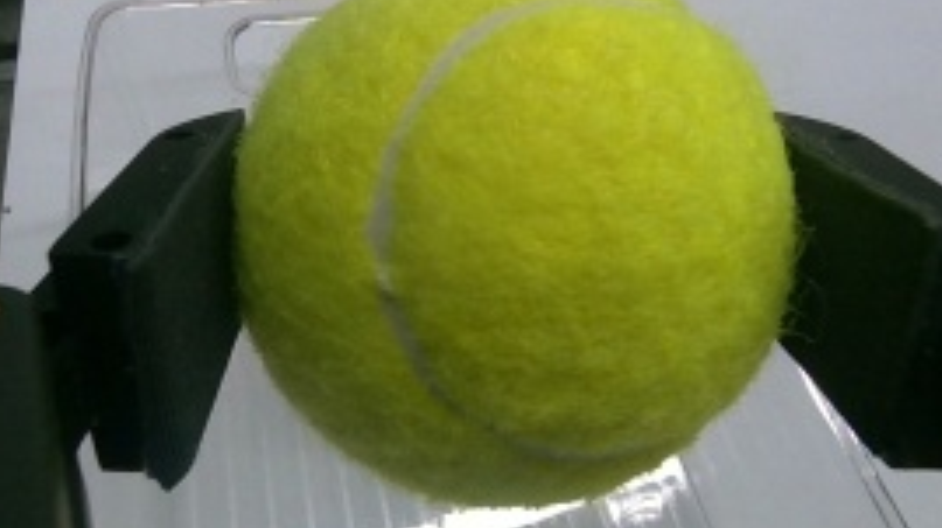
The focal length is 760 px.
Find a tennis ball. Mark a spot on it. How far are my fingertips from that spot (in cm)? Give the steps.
Where the fingertips would meet: at (485, 197), depth ≈ 10.8 cm
Tennis ball: at (516, 180), depth ≈ 7.8 cm
Ahead = object depth - fingertip depth = 7.8 - 10.8 = -3.0 cm
Right of the fingertips ≈ 0.2 cm
Down from the fingertips ≈ -0.1 cm
Straight-line distance = sqrt(ahead^2 + right^2 + down^2) = sqrt((-3.0)^2 + 0.2^2 + (-0.1)^2) = 3.0 cm
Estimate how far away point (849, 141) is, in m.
0.098
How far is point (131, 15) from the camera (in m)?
0.224
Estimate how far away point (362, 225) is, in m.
0.083
